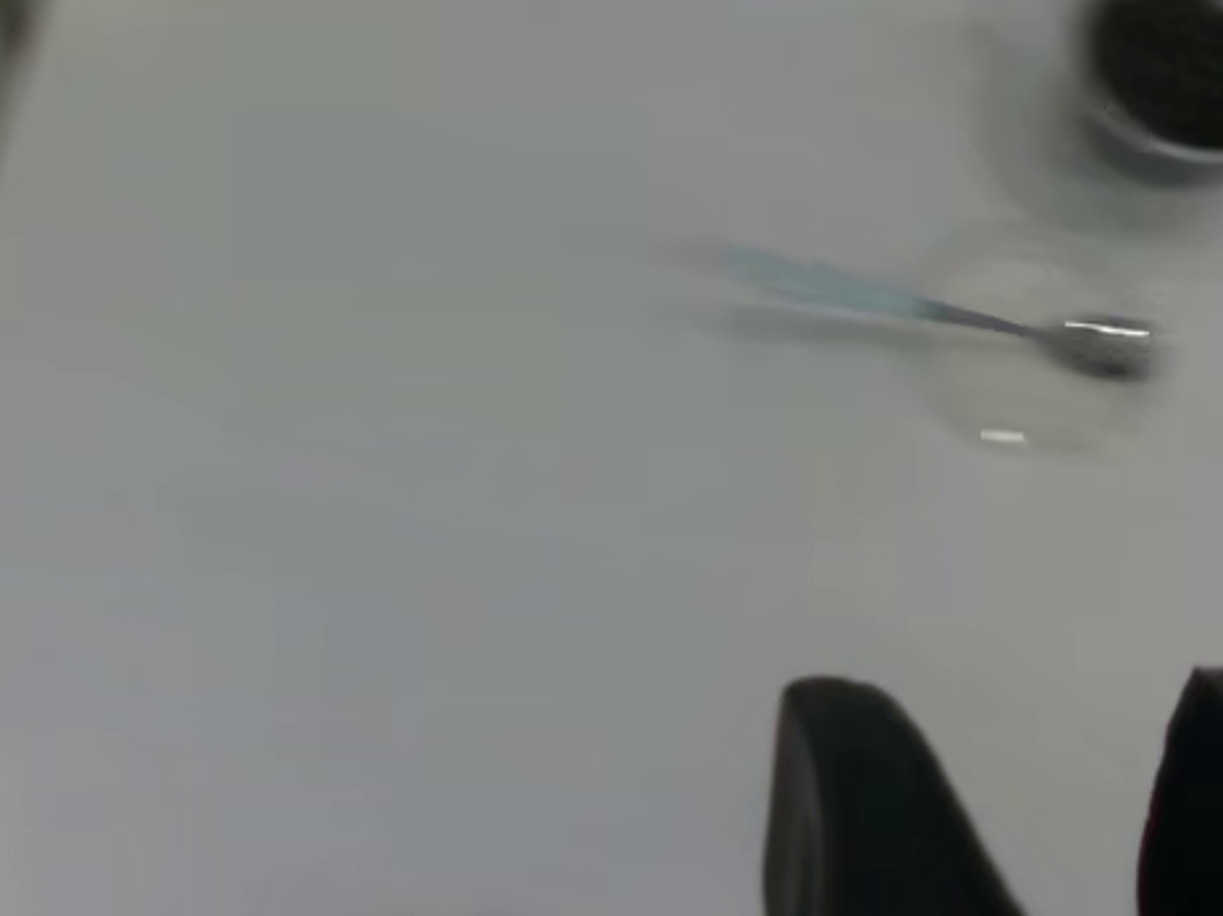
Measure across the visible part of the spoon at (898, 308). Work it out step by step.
Physical size ~ 14.5 cm
Endpoints: (748, 280), (1157, 356)
Size in pixels = sqrt((1157 - 748)**2 + (356 - 280)**2) = 416 px
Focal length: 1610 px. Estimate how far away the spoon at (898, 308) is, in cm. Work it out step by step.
Depth = focal length * physical size / size in pixels = 1610 * 14.5 / 416 = 56.1 cm
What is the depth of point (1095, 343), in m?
0.585
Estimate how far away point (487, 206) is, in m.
0.628
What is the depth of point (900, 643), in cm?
55.8
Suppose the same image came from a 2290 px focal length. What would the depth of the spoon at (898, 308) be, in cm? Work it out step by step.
Depth = focal length * physical size / size in pixels = 2290 * 14.5 / 416 = 79.8 cm
